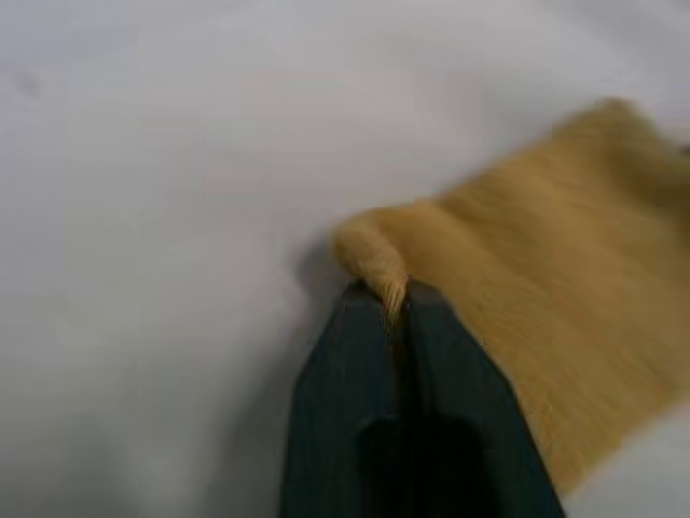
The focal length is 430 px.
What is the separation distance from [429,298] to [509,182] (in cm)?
5.9

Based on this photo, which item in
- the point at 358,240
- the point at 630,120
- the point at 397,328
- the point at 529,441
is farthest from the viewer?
the point at 630,120

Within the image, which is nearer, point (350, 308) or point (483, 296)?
point (350, 308)

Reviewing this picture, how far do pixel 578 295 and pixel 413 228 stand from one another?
4.3 cm

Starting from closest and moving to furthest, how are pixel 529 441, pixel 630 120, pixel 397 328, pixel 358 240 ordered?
pixel 529 441 < pixel 397 328 < pixel 358 240 < pixel 630 120

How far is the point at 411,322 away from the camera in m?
0.07

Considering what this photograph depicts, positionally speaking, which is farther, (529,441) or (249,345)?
(249,345)

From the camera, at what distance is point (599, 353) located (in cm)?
9.5

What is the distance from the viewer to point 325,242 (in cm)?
10.2

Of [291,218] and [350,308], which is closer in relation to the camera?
[350,308]

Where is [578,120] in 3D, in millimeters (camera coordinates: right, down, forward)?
(77, -47, 141)

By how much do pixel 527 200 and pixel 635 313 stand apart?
0.127 ft

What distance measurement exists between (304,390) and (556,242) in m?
0.08

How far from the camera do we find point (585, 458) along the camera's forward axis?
0.08 metres

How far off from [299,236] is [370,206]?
0.066ft

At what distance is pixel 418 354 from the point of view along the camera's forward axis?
6.6cm

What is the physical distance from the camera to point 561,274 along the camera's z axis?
0.347ft

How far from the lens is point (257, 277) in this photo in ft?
0.32

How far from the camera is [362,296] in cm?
8.4

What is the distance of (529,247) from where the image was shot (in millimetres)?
109

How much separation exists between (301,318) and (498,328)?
0.04 m

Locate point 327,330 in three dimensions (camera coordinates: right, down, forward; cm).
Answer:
(-0.3, 1.2, 7.4)

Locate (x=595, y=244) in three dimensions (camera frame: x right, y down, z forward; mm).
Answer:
(67, -5, 114)
